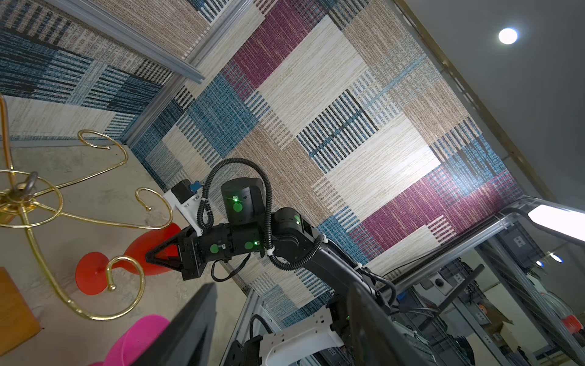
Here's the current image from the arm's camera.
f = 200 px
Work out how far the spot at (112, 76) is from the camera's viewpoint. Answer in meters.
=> 0.571 meters
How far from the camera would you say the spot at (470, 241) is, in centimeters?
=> 65.7 centimeters
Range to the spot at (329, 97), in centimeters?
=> 66.5 centimeters
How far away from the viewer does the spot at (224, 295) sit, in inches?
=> 27.5 inches
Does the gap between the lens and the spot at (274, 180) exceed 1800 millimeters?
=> no
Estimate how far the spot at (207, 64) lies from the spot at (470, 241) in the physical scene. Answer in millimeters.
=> 1034 millimeters
